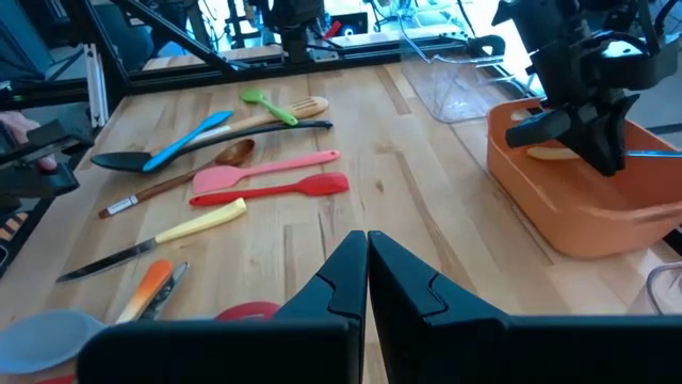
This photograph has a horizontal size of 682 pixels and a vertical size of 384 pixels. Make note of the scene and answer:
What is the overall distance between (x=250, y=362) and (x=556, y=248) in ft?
1.310

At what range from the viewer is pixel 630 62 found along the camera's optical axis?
1.003 ft

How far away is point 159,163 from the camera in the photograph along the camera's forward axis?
47.9cm

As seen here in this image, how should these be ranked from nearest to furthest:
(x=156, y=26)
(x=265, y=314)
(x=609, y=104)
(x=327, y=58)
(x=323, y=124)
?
(x=265, y=314), (x=609, y=104), (x=323, y=124), (x=156, y=26), (x=327, y=58)

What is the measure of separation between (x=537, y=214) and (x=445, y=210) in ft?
0.318

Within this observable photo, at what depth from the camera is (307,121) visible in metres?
0.559

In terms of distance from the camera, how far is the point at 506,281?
34.4cm

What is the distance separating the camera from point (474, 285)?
0.343 meters

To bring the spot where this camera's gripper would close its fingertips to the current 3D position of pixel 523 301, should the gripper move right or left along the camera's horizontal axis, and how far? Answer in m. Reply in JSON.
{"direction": "right", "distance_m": 0.165}

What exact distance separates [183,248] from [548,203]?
1.300 feet

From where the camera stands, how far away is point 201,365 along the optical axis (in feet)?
0.114

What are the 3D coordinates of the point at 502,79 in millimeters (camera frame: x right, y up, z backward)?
(299, 203, -633)

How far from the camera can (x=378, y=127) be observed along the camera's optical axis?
1.826 ft

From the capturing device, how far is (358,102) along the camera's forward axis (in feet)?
2.028

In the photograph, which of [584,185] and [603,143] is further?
[584,185]

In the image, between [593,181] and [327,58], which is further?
[327,58]

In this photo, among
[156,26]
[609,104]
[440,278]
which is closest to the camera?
[440,278]

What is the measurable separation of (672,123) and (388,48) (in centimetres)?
212.3

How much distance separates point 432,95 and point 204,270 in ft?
1.518

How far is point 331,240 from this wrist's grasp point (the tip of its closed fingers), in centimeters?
29.0

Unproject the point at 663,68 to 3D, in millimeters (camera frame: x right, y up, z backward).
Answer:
(281, 105, -298)

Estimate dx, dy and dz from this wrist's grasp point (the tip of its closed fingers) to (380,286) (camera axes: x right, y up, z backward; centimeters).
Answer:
(0.0, -0.6, 2.2)

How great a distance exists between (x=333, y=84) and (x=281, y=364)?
68.1cm

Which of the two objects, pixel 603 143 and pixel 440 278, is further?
pixel 603 143

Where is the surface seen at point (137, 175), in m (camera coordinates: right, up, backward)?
(-0.295, 0.022, -0.505)

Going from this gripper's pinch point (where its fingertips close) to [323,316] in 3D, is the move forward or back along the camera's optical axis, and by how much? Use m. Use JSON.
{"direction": "back", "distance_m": 0.050}

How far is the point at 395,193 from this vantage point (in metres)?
0.445
